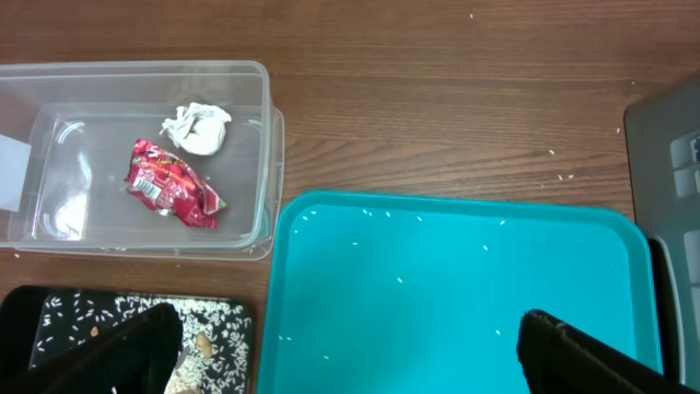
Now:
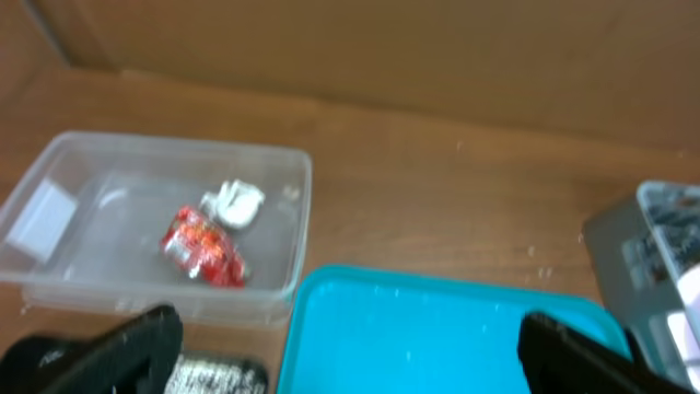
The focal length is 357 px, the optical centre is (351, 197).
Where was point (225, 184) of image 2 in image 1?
[181, 110]
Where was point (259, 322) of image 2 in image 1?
[242, 256]
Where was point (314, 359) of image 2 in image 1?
[301, 290]
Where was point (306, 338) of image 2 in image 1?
[292, 270]
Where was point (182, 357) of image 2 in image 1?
[170, 295]
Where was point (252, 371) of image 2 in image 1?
[240, 306]
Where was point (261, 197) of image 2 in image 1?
[226, 117]
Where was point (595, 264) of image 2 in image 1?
[632, 163]
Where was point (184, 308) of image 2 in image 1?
[164, 247]
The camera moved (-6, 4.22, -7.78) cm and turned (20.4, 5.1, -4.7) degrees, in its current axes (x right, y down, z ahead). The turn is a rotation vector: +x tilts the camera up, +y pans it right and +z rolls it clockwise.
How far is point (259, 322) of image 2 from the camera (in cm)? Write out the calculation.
Match in image 1: (242, 256)
Lens distortion: small
Without the rotation = (242, 256) rotated by (-20.4, -5.1, 4.7) degrees = (177, 393)
Disparity in x = 177 - 259 = -82 px
Pixels from centre = 177 - 351 = -174 px
Depth = (focal length · move right - pixels from centre · move ahead) / disparity = (357 · (-6) - (-174) · (-7.78)) / (-82) = (-2142 - 1353.72) / (-82) = -3495.72 / (-82) = 42.6 cm
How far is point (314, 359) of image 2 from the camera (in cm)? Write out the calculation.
Match in image 1: (301, 290)
Lens distortion: small
Without the rotation = (301, 290) rotated by (-20.4, -5.1, 4.7) degrees = (241, 443)
Disparity in y = 443 - 359 = 84 px
Pixels from centre = 443 - 197 = 246 px
Depth = (focal length · move down - pixels from centre · move ahead) / disparity = (357 · 4.22 - 246 · (-7.78)) / 84 = (1506.54 - (-1913.88)) / 84 = 3420.42 / 84 = 40.7 cm
